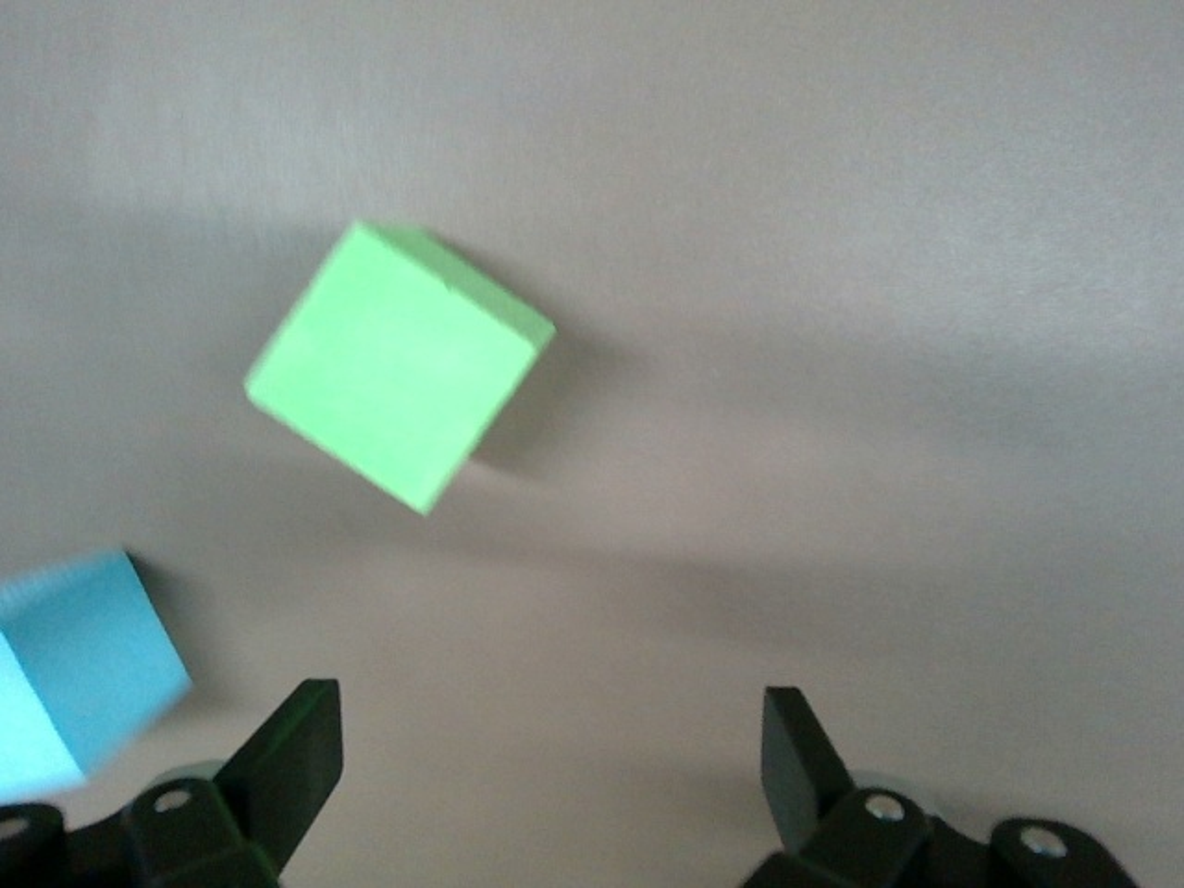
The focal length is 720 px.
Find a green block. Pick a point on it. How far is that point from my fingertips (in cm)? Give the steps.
Where the fingertips would meet: at (552, 723), depth ≈ 16.4 cm
Green block: at (400, 352), depth ≈ 19.6 cm
Forward = object depth − fingertip depth = 19.6 − 16.4 = 3.2 cm
Right of the fingertips ≈ -4.4 cm
Down from the fingertips ≈ -8.9 cm
Distance = √(forward² + right² + down²) = √(3.2² + (-4.4)² + (-8.9)²) = 10.4 cm
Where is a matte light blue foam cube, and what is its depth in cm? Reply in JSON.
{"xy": [93, 670], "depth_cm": 25.1}
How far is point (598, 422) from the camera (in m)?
0.261
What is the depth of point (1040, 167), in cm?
23.4
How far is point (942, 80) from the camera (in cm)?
22.9
